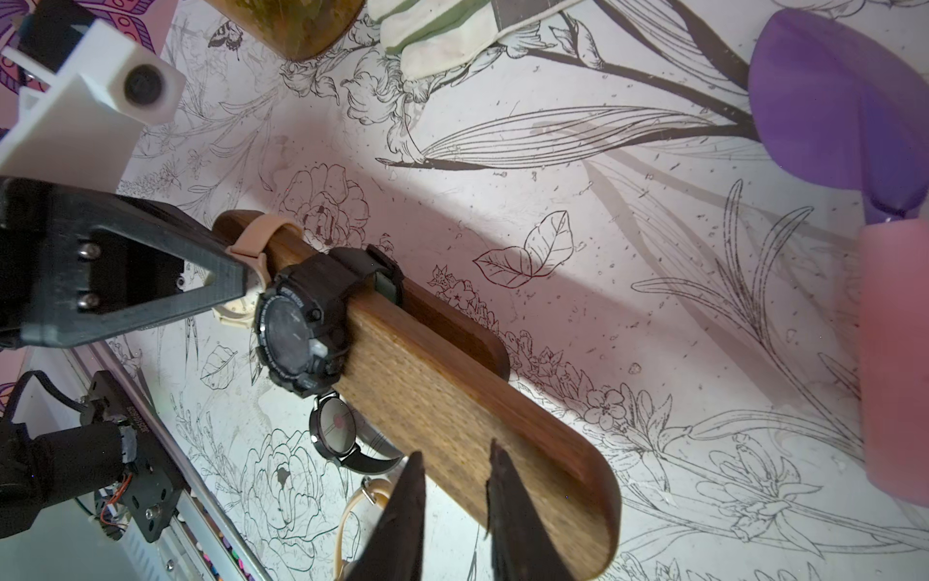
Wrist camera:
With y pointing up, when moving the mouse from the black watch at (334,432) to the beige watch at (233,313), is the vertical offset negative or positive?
Positive.
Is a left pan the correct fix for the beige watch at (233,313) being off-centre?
Yes.
